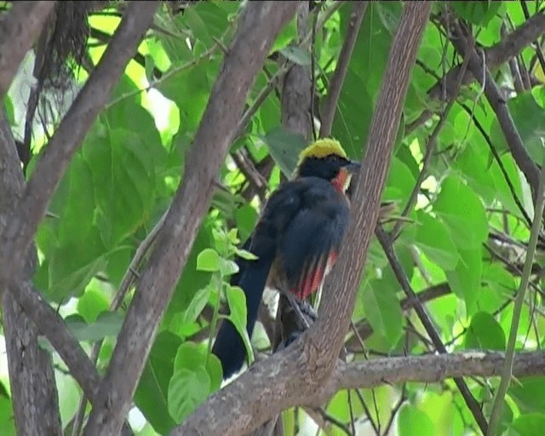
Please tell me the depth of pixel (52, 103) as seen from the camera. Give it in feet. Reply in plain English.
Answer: 3.4 feet.
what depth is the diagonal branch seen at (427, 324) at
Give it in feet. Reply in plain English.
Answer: Roughly 4.2 feet from the viewpoint.
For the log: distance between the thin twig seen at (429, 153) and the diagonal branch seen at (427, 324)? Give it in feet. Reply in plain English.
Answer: approx 0.5 feet
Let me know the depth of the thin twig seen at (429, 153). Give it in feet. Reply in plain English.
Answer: Looks like 4.0 feet.
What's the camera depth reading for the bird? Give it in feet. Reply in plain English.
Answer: The bird sits about 4.5 feet away.
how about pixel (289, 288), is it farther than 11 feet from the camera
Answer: No.
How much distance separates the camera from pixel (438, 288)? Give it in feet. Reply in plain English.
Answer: It's roughly 4.7 feet from the lens.
